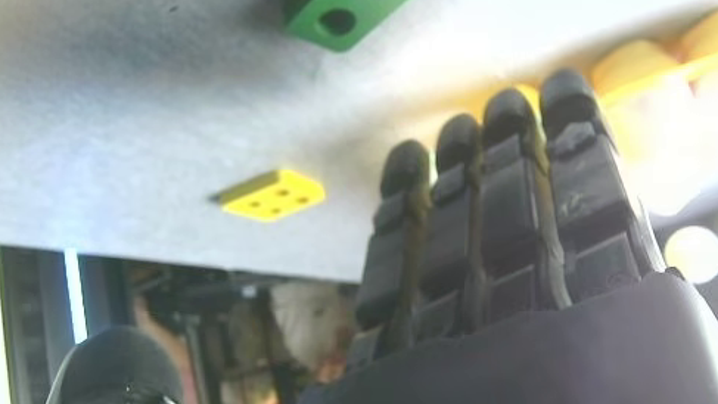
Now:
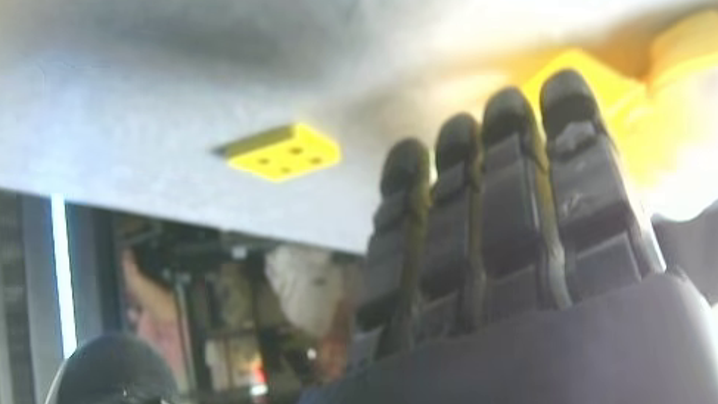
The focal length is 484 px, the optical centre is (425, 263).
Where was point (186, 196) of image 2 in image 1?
[188, 241]
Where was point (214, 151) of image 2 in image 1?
[209, 198]
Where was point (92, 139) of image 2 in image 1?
[99, 197]
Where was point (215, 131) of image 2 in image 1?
[209, 181]
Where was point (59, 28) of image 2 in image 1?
[67, 108]
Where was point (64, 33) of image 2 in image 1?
[71, 111]
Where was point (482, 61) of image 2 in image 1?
[440, 101]
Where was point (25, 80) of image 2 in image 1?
[40, 152]
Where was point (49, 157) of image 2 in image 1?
[62, 215]
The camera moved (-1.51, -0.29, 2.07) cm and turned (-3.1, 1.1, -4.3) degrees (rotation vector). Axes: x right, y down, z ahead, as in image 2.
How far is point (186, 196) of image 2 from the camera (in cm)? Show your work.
Same point in image 1: (188, 241)
Lens distortion: small
Corrected for the turn = (188, 241) rotated by (3.1, -1.1, 4.3) degrees = (179, 196)
Parallax in x = 179 - 186 = -7 px, too small to triangulate
Estimated depth ≈ 29.0 cm
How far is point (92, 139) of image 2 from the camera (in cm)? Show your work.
Same point in image 1: (99, 197)
Lens distortion: small
Corrected for the turn = (99, 197) rotated by (3.1, -1.1, 4.3) degrees = (89, 144)
Parallax in y = 144 - 139 = 5 px, too small to triangulate
Estimated depth ≈ 20.4 cm
